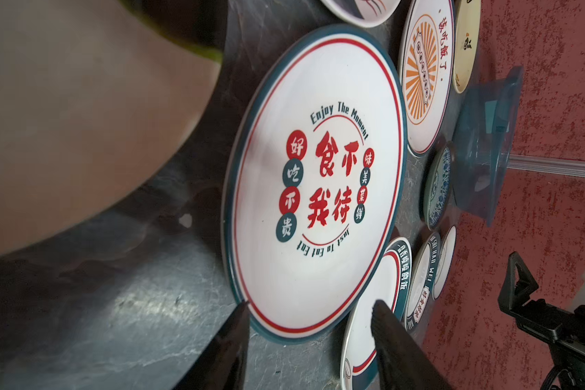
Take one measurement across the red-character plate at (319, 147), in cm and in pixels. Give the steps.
Physical size ≈ 17.7 cm
Edge pixels: (278, 340), (348, 26)
Size in pixels = √((348 - 278)² + (340 - 26)²) = 322 px
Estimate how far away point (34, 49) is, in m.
0.066
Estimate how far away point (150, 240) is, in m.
0.099
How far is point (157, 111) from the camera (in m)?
0.082
